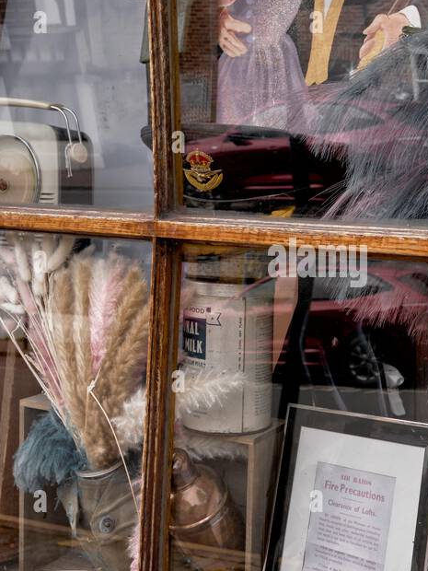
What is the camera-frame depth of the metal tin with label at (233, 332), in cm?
116.5
